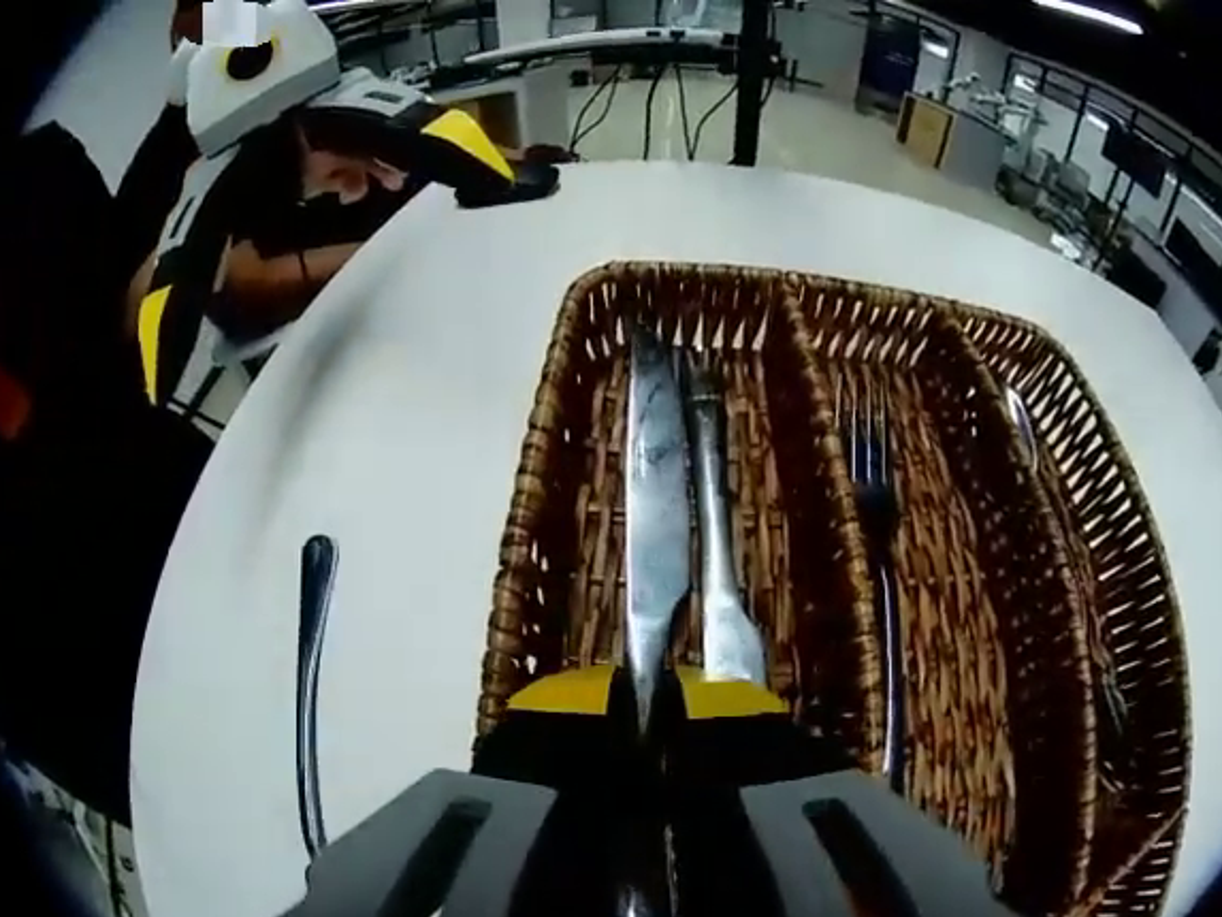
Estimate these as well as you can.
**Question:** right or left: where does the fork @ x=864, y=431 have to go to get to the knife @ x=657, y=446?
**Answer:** Left

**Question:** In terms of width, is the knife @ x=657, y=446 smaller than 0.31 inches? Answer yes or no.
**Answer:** No

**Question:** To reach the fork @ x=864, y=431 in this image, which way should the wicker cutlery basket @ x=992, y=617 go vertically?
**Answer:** Up

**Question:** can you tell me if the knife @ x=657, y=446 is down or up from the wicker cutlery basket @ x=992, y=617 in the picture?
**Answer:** Up

